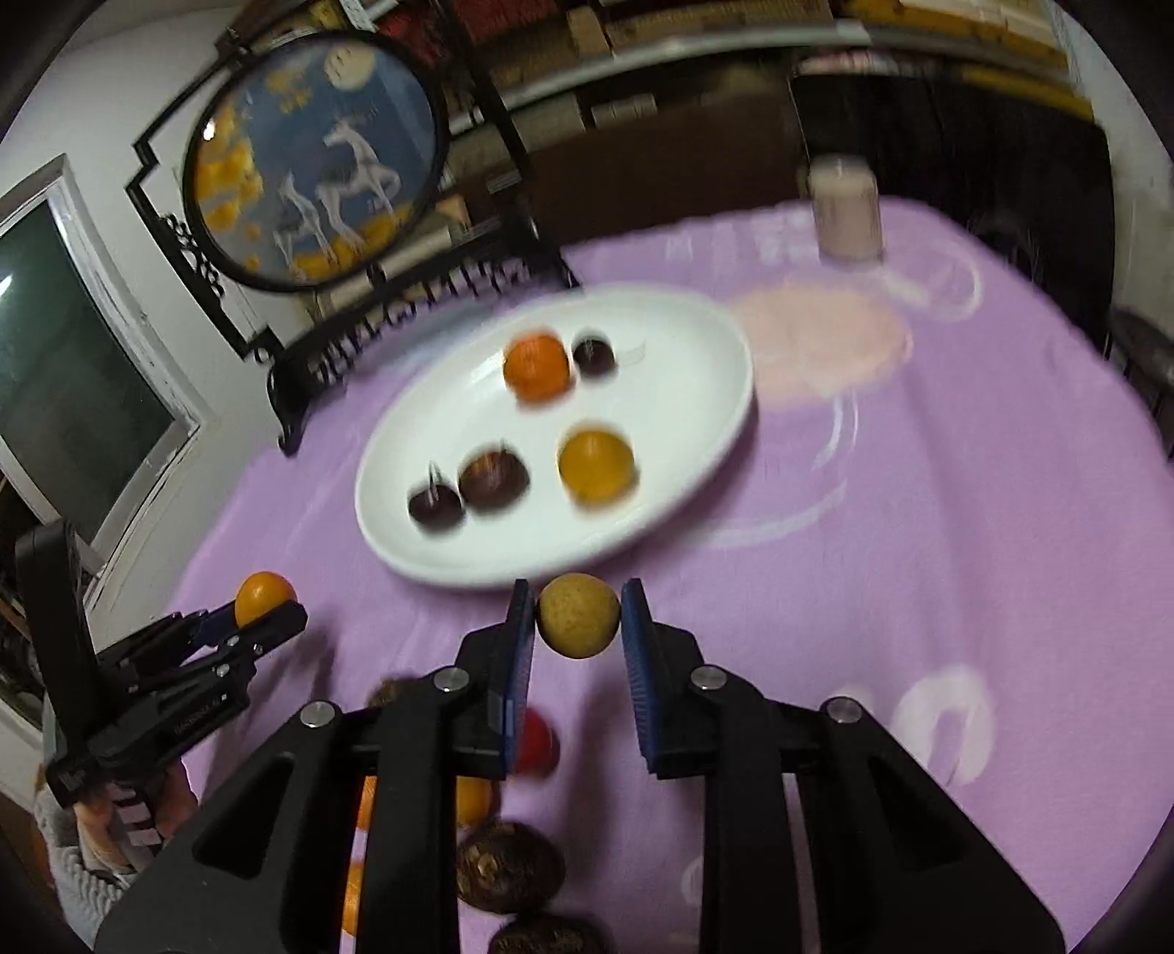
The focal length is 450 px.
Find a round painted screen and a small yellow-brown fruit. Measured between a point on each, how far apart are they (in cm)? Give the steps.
Round painted screen: at (315, 158), depth ≈ 31.2 cm
Small yellow-brown fruit: at (578, 613), depth ≈ 11.7 cm
Gap in the image plane ≈ 45.0 cm
Depth gap = 31.2 - 11.7 = 19.5 cm
Distance = √(gap in the image plane² + depth gap²) = √(45.0² + 19.5²) = 49.0 cm
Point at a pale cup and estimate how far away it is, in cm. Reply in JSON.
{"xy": [844, 213], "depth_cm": 28.3}
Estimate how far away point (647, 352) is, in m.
0.300
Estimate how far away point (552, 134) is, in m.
0.886
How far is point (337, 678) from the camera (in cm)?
20.9
